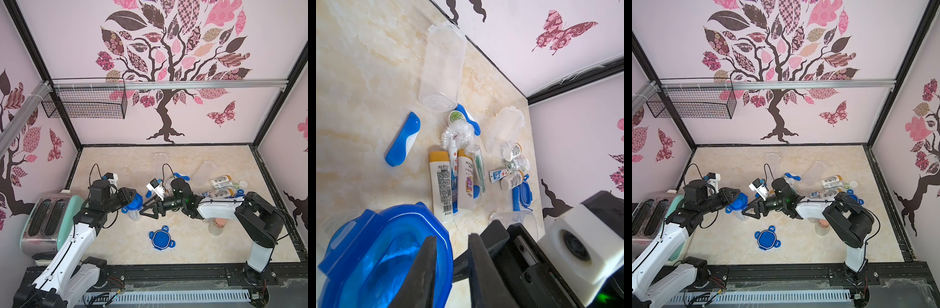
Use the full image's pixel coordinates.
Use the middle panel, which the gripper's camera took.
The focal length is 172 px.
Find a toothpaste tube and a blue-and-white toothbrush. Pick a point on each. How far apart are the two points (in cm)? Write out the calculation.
Toothpaste tube: at (499, 175), depth ≈ 48.6 cm
Blue-and-white toothbrush: at (402, 139), depth ≈ 28.1 cm
Gap across the image ≈ 23.2 cm
Depth gap = 48.6 - 28.1 = 20.5 cm
Total distance = √(gap across the image² + depth gap²) = √(23.2² + 20.5²) = 31.0 cm
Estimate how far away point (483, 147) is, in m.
0.47
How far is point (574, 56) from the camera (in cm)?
66.5
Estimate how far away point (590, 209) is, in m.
0.11
